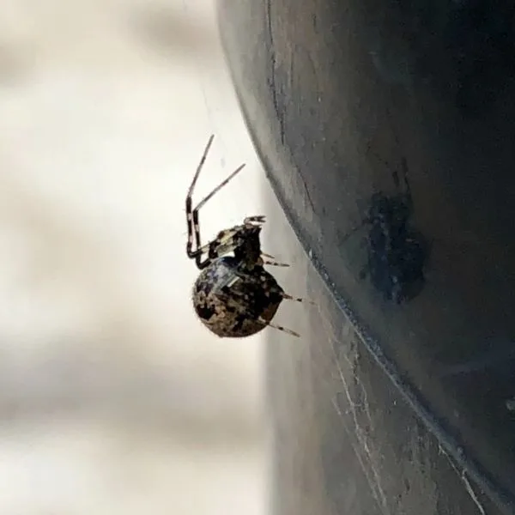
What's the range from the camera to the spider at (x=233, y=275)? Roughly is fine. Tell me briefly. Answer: Looks like 7 cm.
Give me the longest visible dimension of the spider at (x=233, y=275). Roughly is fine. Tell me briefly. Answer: 1 cm end to end.
